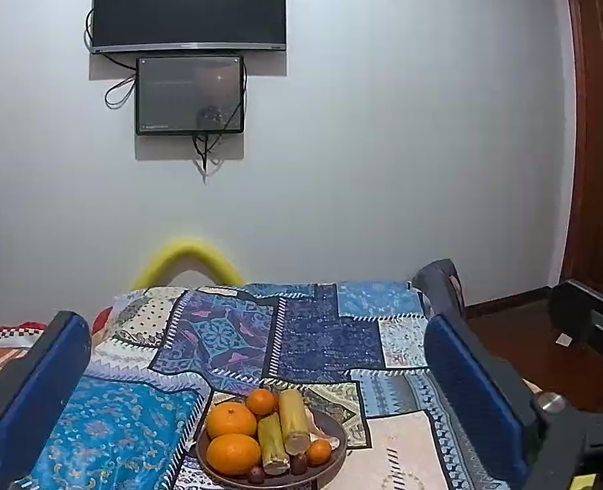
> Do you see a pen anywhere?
no
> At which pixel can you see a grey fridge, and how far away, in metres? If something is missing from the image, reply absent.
absent
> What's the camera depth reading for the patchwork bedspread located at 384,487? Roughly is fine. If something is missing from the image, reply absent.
0.4 m
